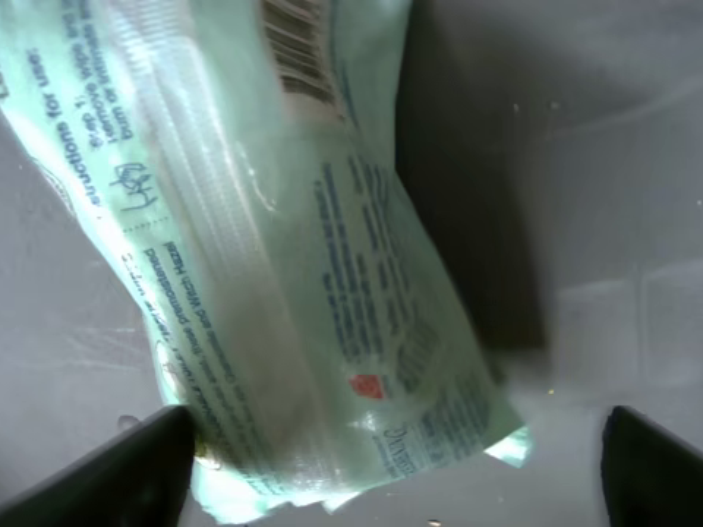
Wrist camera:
Prompt: Which one is deeper in the image, pixel (485, 489) or pixel (145, 289)?
Response: Pixel (485, 489).

Prompt: Estimate the camera's range to pixel (95, 349). (Unit: inches)
Response: 5.3 inches.

Prompt: Please report the distance between the lens and pixel (128, 166). (Unit: inches)
Response: 3.0 inches.

Prompt: Depth estimate for pixel (422, 499), please. (Unit: inches)
Response: 5.5 inches.

Prompt: Quick one: depth of pixel (384, 270)? (Unit: inches)
Response: 3.3 inches.

Prompt: Report the point-to-point distance between pixel (422, 499) and pixel (485, 489). (Unit: inches)
Response: 0.7 inches.

Prompt: does pixel (341, 492) sit further than 1.8 inches away from the lens
True or false?
Response: True.

